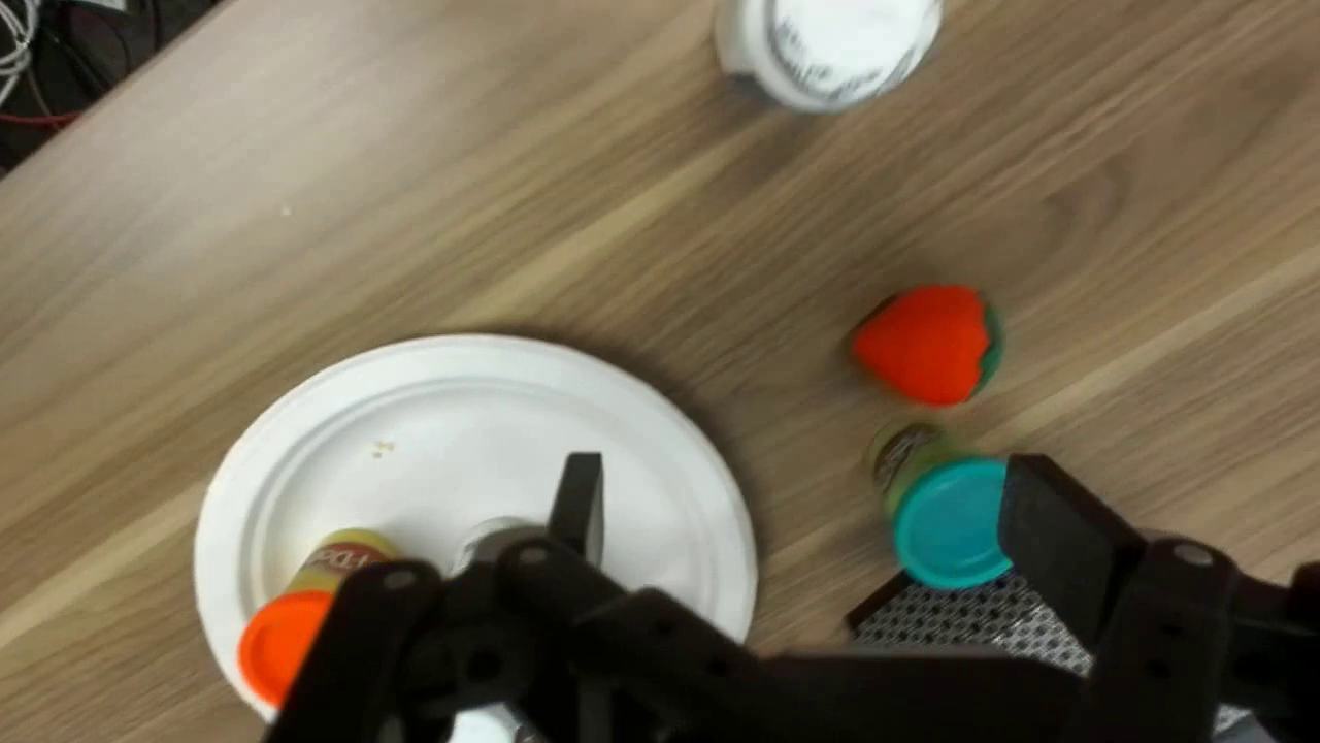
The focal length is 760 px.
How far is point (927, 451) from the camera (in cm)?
27.5
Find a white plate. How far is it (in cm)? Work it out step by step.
Location: (409, 447)
Edges: (195, 554), (725, 465)
Apparent size = sqrt((725 - 195)^2 + (554 - 465)^2) = 537 px
Actual size ≈ 20.2 cm
Distance = focal length * actual size / apparent size = 760 * 20.2 / 537 = 28.6 cm
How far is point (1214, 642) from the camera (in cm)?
8.9
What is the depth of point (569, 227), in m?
0.272
